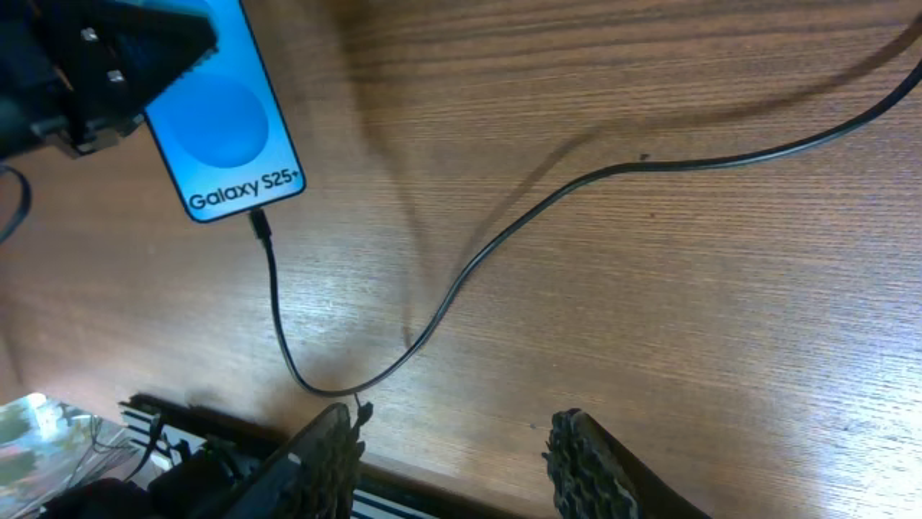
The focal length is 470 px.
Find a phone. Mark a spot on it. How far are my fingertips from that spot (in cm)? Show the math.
Where the fingertips would meet: pixel (455, 430), depth ≈ 9.5 cm
Phone: pixel (216, 121), depth ≈ 28.6 cm
Forward = object depth - fingertip depth = 28.6 - 9.5 = 19.1 cm
Right of the fingertips ≈ -14.7 cm
Down from the fingertips ≈ -11.9 cm
Distance = sqrt(forward^2 + right^2 + down^2) = sqrt(19.1^2 + (-14.7)^2 + (-11.9)^2) = 26.9 cm
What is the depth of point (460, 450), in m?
0.36
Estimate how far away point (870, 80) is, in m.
0.20
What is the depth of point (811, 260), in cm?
22.6
